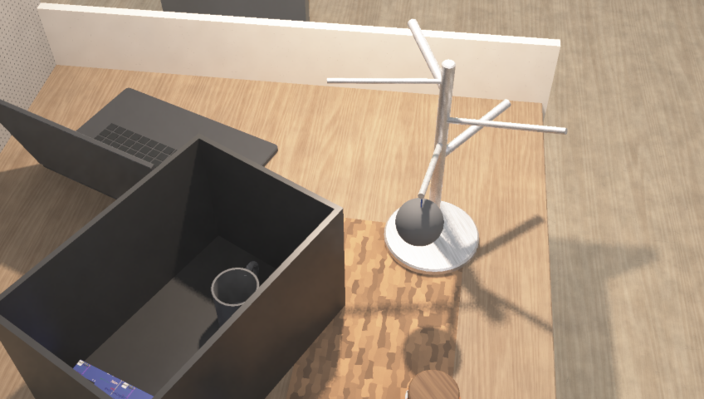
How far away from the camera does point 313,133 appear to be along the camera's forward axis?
147.8cm

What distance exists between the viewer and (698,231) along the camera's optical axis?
227.3 cm

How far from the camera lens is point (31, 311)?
3.296 feet

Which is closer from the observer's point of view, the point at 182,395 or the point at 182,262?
the point at 182,395

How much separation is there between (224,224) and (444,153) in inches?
14.78

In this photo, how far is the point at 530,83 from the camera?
4.929 ft

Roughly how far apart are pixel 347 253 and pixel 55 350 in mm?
462

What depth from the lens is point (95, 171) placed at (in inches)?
50.09

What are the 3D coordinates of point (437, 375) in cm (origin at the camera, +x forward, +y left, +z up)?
(101.0, -11.0, -22.5)

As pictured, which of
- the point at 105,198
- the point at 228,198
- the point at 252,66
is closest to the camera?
the point at 228,198

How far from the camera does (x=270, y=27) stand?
148.9 centimetres

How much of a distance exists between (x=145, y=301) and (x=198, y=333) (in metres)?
0.104

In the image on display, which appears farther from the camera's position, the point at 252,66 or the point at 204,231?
the point at 252,66

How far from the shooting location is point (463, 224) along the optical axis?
130.2 centimetres

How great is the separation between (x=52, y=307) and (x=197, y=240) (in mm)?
276

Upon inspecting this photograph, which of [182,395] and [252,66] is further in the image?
[252,66]

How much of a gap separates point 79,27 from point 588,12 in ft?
6.913

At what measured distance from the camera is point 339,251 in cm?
110.0

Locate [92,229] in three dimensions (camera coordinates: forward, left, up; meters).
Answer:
(1.036, 0.341, -0.040)

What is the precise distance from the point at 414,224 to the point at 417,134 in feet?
1.489

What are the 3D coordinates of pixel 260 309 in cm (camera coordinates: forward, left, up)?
(97.1, 11.3, -13.5)

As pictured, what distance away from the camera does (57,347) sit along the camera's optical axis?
1078 mm

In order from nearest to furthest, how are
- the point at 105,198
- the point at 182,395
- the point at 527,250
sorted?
the point at 182,395 → the point at 527,250 → the point at 105,198
